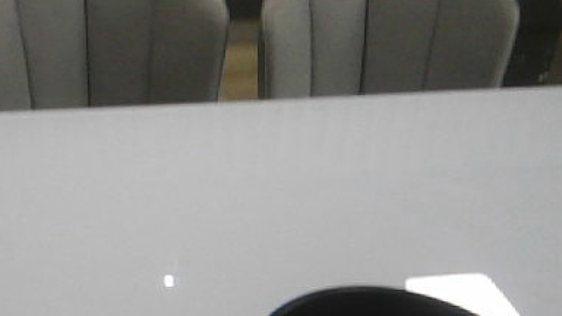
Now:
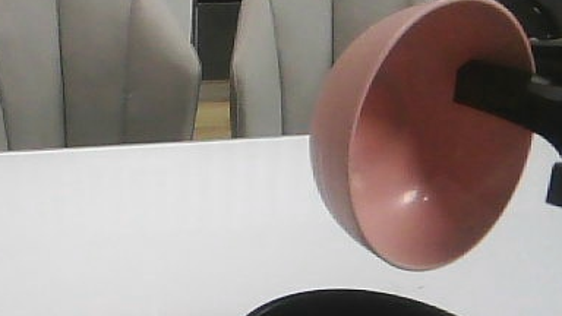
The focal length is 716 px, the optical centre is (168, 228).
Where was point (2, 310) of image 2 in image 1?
[25, 287]
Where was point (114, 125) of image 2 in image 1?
[139, 75]
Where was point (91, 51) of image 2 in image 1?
out of view
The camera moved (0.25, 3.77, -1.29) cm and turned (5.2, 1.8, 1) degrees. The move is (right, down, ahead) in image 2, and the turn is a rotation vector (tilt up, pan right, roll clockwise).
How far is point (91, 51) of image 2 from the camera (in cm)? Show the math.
Same point in image 1: out of view, so can't triangulate
Depth ≈ 135.4 cm
